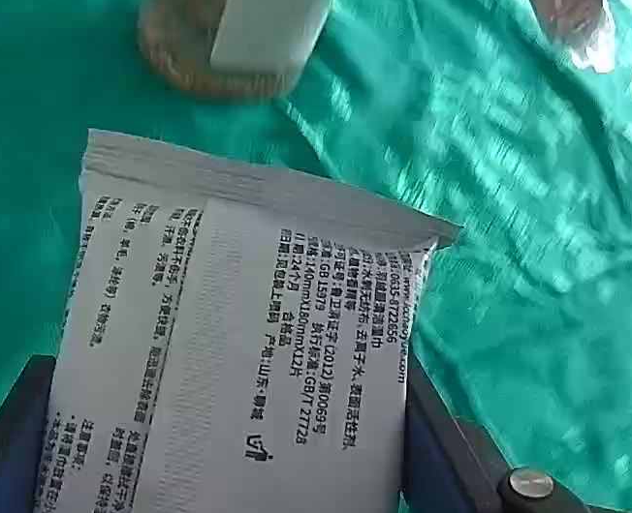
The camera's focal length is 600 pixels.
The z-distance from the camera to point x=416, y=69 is 328 millimetres.
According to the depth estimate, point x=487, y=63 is 361 millimetres from the camera.
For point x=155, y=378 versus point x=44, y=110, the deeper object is point x=44, y=110.
